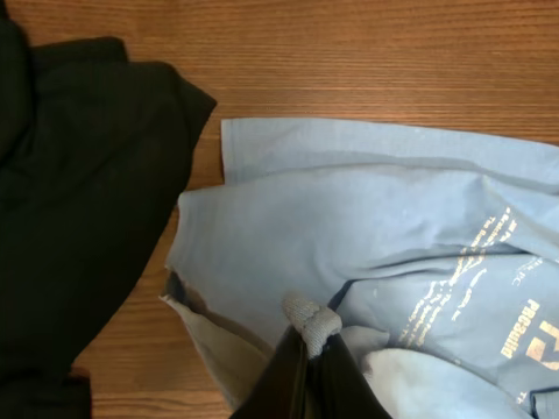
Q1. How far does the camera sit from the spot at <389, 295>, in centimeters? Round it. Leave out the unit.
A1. 32

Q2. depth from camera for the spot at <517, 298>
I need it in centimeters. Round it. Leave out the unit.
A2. 32

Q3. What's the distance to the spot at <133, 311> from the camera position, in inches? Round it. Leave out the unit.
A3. 13

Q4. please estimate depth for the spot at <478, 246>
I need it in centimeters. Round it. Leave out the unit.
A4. 32

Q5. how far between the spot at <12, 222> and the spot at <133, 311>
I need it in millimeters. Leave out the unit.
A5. 113

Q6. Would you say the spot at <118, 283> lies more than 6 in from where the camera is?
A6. yes

